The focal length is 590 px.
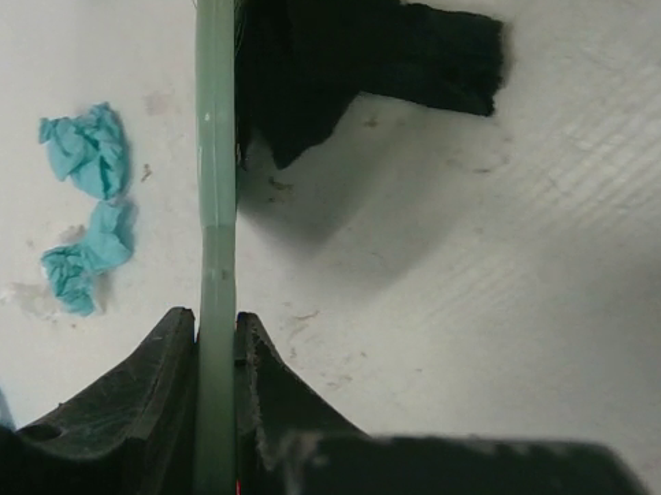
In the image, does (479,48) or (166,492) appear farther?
(479,48)

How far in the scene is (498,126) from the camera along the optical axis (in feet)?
0.677

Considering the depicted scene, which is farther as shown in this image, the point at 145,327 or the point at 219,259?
the point at 145,327

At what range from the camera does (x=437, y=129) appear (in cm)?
21.8

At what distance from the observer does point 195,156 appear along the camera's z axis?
0.295 metres

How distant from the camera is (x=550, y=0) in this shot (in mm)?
192

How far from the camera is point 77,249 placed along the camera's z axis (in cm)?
34.8

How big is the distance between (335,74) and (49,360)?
32.3 centimetres

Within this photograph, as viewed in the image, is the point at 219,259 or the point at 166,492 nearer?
the point at 166,492

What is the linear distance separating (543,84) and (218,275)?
0.131 metres

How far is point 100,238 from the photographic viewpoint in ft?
1.093

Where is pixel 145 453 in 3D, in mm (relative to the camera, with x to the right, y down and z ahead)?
(-21, 23, 64)

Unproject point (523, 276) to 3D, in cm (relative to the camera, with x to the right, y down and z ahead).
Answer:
(6.2, 1.0, 20.8)

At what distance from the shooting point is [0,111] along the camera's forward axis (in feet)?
1.355

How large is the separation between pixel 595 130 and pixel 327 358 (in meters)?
0.136

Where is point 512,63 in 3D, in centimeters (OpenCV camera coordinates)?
(5.7, -5.9, 20.1)

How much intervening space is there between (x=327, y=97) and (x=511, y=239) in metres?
0.087

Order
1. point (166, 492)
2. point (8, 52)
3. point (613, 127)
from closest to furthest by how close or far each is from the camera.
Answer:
point (166, 492) → point (613, 127) → point (8, 52)

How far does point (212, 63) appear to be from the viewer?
130 millimetres

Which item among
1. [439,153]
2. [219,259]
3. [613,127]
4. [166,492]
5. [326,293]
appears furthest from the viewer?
[326,293]

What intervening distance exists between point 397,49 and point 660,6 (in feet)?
0.251

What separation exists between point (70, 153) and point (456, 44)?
0.229 meters

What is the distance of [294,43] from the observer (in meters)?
0.226
